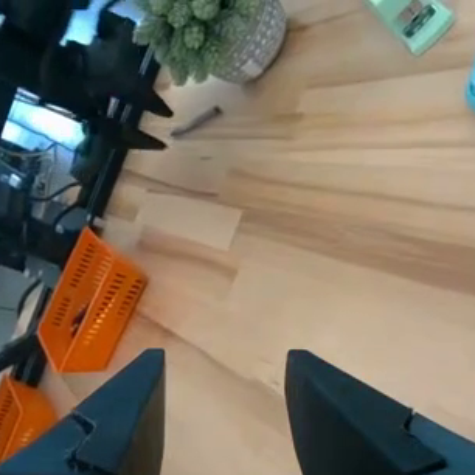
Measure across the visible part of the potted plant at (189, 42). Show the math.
Real size ≈ 13.9 cm
Edges: (137, 42), (281, 42)
Apparent size = 281 − 137 = 144 px
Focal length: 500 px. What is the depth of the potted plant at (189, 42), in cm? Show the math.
Distance from the camera = focal length × real size ÷ apparent size = 500 × 13.9 ÷ 144 = 48.3 cm
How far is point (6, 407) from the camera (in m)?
0.708
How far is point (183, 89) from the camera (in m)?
0.648
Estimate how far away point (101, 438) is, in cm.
6.6
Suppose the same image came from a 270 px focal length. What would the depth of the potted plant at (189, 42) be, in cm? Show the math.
Distance from the camera = focal length × real size ÷ apparent size = 270 × 13.9 ÷ 144 = 26.1 cm
